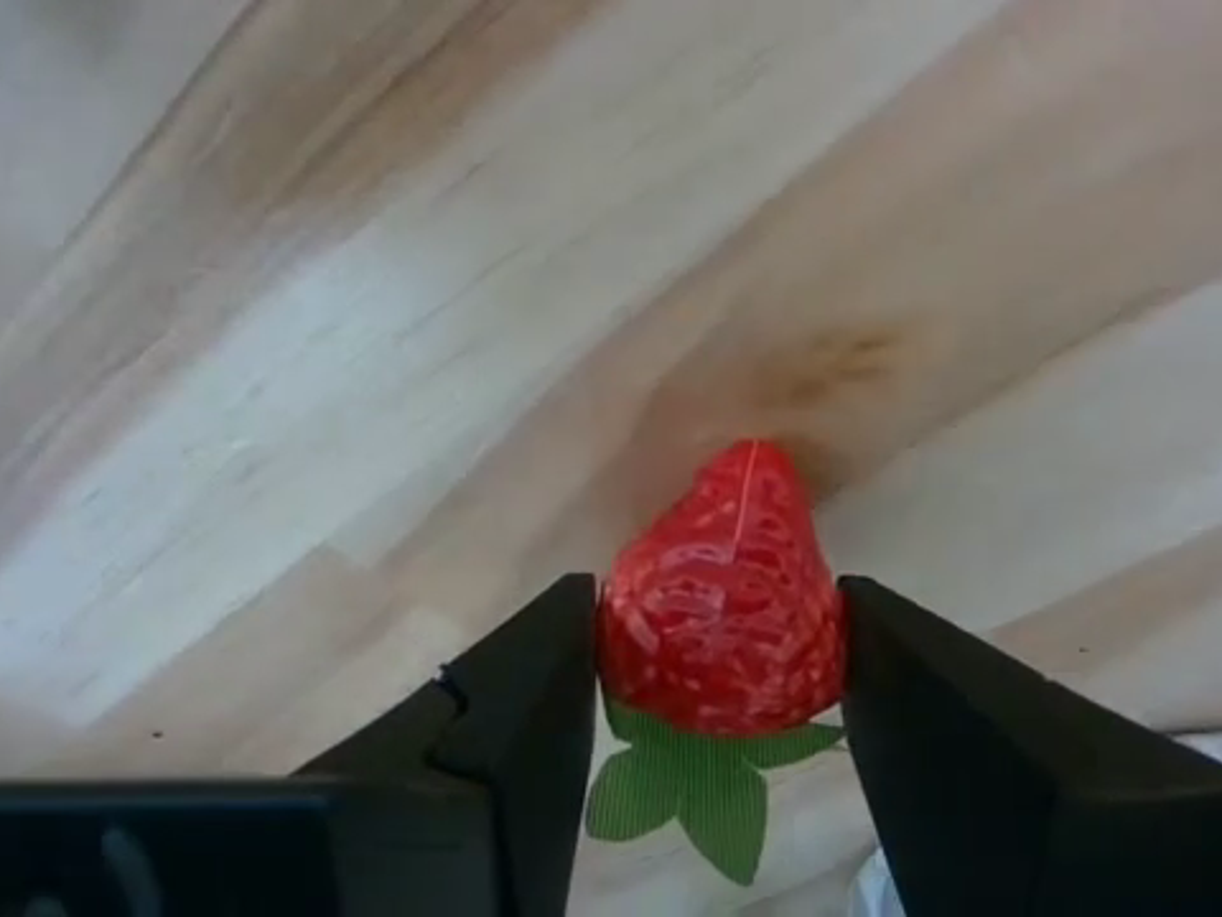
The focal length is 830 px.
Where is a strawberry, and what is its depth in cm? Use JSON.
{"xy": [719, 615], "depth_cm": 8.5}
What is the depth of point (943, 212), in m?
0.082
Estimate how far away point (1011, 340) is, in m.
0.093
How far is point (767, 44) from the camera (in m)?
0.071
